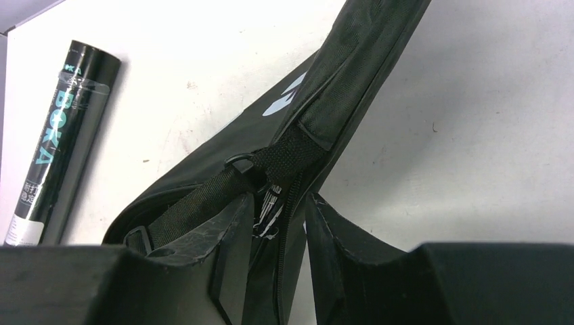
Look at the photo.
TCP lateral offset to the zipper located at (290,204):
0.2 inches right
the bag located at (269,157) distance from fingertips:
0.9 inches
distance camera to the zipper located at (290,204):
5.8 inches
